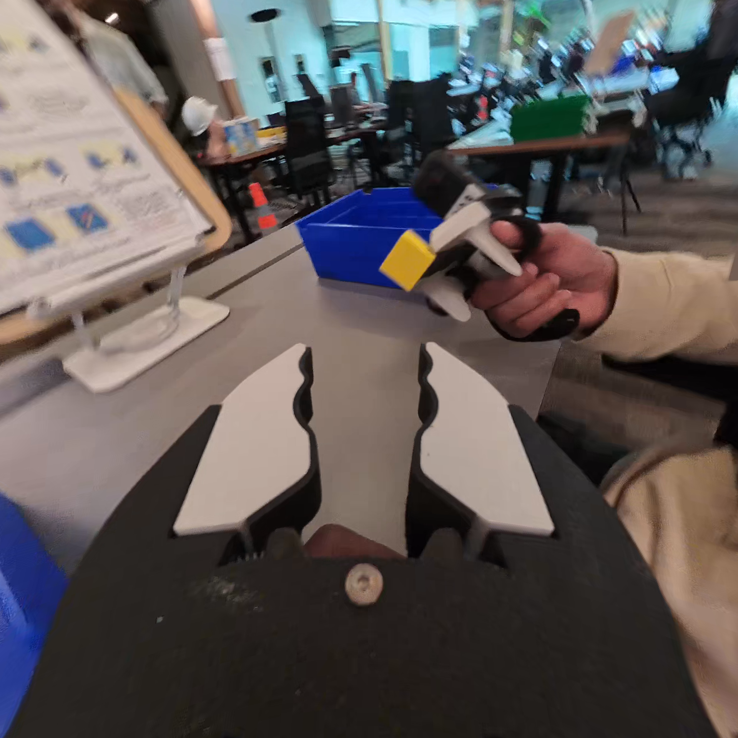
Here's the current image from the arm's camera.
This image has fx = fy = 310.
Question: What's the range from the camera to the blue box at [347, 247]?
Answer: Approx. 49.9cm.

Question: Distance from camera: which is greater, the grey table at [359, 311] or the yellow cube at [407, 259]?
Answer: The grey table.

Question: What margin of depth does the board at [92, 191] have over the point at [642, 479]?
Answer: Approx. 6.0cm.

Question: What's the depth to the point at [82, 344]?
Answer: Approx. 53.2cm.

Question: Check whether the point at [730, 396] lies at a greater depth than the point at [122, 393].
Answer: No.

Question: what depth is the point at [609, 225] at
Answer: Approx. 225.2cm.

